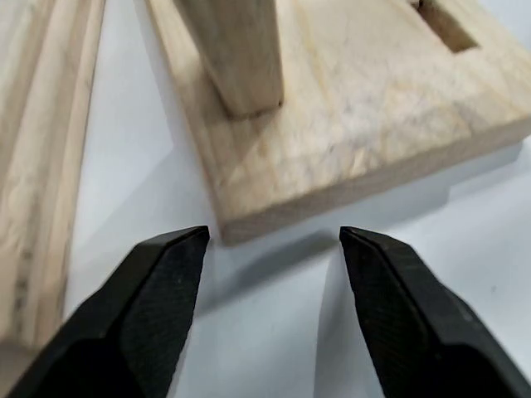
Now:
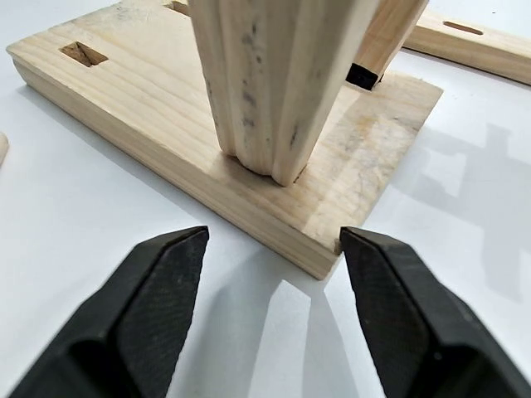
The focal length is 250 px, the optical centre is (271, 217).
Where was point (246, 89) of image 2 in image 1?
moved
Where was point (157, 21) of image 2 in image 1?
out of view
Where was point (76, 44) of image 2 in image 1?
out of view
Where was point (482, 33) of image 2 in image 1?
out of view
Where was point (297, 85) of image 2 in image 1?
moved
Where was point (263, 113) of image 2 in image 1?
moved
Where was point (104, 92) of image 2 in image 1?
out of view
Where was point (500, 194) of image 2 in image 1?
out of view
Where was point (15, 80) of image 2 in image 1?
out of view
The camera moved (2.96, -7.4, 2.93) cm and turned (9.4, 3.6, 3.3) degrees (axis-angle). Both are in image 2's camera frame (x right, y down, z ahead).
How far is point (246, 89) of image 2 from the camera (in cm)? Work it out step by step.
Same point in image 1: it moved, so can't triangulate
Estimated depth ≈ 6.9 cm
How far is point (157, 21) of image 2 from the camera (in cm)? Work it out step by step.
Same point in image 1: out of view, so can't triangulate
Estimated depth ≈ 16.7 cm
